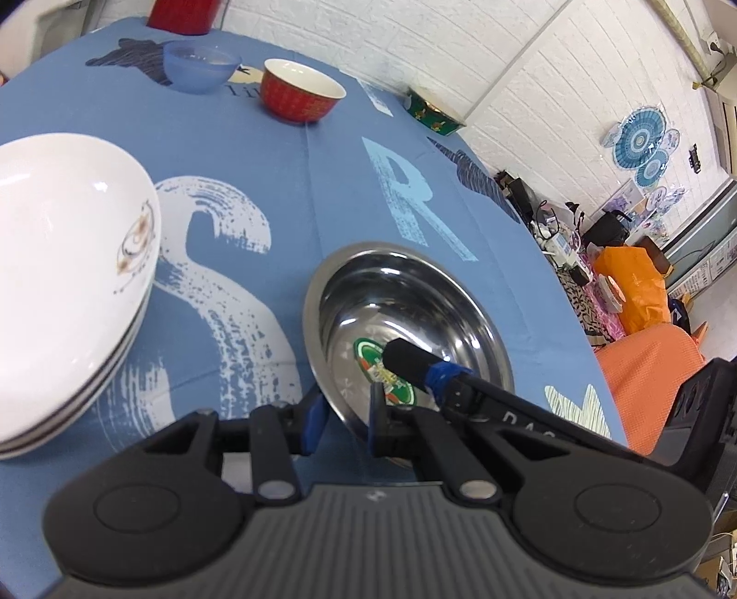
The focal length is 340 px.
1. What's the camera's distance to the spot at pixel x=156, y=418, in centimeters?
~13.3 centimeters
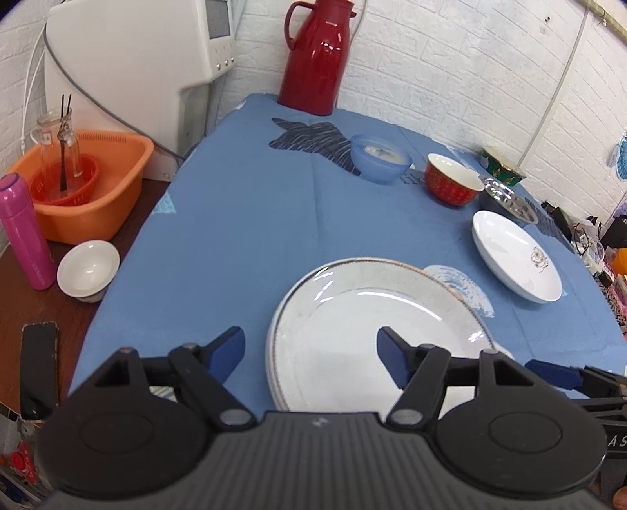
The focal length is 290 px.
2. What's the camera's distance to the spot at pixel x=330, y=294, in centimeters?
~22.1 centimeters
